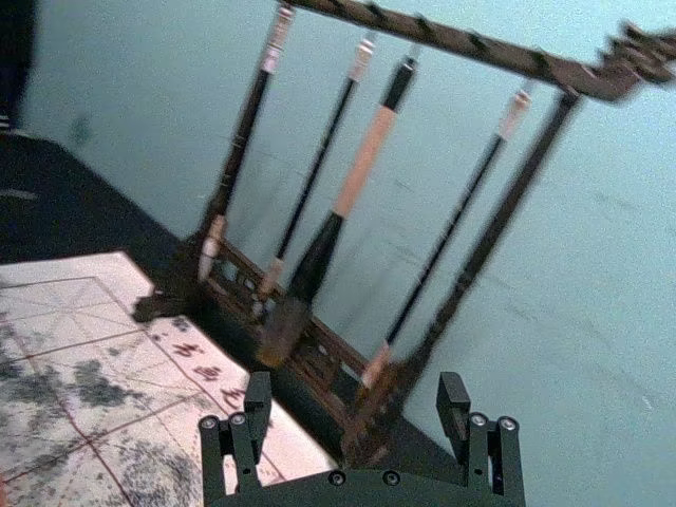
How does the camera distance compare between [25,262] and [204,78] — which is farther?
[204,78]

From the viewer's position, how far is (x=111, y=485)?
10.48 inches

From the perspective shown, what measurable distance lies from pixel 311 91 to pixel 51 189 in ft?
1.32

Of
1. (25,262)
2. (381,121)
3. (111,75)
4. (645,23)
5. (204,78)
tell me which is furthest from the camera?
(111,75)

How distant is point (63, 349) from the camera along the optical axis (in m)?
0.35

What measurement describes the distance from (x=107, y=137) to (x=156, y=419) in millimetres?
546

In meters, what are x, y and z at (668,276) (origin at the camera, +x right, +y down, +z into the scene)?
(0.261, 0.018, 0.324)

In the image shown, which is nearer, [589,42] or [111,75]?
[589,42]

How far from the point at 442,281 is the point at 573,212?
130 millimetres

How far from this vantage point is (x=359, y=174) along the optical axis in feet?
0.96

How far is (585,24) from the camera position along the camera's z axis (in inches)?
13.36

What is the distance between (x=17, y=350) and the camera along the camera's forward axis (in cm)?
33.1

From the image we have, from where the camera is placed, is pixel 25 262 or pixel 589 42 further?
pixel 25 262

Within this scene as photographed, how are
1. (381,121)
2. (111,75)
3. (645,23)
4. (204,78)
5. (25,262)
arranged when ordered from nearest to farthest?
(381,121), (645,23), (25,262), (204,78), (111,75)

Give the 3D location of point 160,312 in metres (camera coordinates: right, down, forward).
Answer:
(-0.182, 0.061, 0.430)

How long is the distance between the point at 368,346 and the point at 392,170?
194 millimetres

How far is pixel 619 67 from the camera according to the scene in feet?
0.66

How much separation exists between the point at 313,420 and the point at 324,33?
0.41 metres

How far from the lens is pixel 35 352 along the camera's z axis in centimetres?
33.6

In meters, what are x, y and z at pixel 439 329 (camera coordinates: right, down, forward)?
(0.070, 0.050, 0.278)

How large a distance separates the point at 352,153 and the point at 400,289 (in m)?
0.16

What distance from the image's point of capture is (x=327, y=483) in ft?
0.32

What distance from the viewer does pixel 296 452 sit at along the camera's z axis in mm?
347
